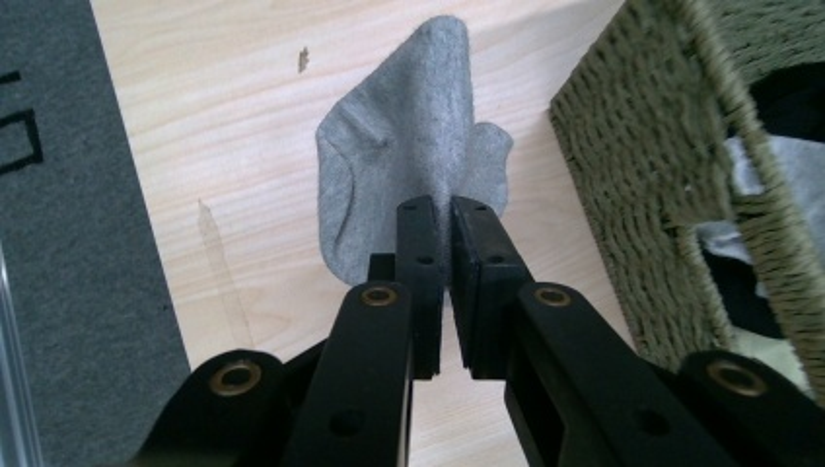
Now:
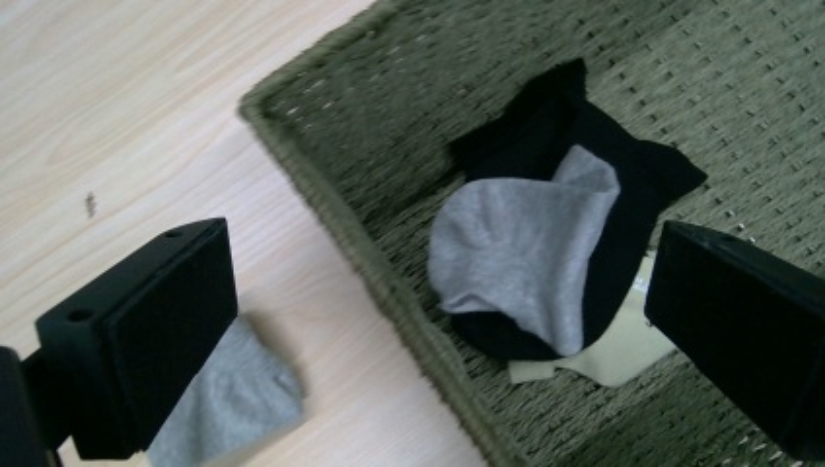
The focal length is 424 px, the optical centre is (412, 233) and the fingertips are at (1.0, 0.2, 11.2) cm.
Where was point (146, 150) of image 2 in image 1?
[375, 23]
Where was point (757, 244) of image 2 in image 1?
out of view
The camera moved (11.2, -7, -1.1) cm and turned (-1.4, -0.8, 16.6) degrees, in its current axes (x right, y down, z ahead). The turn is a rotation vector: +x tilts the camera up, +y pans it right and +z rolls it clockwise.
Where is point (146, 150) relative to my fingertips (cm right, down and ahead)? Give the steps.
Same point in image 1: (375, 23)
Lens distortion: small
Corrected for the turn = (375, 23) rotated by (1.4, 0.8, -16.6) degrees = (320, 29)
Shift in x = 320 - 146 = 174 px
Pixels from centre = 320 - 412 = -92 px
Depth = (focal length × move right - pixels from centre × move ahead) / shift = (424 × 11.2 - (-92) × (-1.1)) / 174 = (4748.8 - 101.2) / 174 = 4647.6 / 174 = 26.7 cm
Right of the camera ≈ -16.9 cm
Down from the camera ≈ -5.3 cm
From the fingertips = (right, down, depth) - fingertips = (-16.9, -5.3, 26.7) - (1.0, 0.2, 11.2) = (-17.9, -5.5, 15.5) cm
Between the fingers? no
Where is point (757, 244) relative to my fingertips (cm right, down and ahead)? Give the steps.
Same point in image 1: out of view, so can't triangulate
Depth ≈ 24.8 cm
Right of the camera ≈ 20.4 cm
Down from the camera ≈ 0.6 cm
From the fingertips = (right, down, depth) - fingertips = (20.4, 0.6, 24.8) - (1.0, 0.2, 11.2) = (19.4, 0.4, 13.6) cm
Between the fingers? no
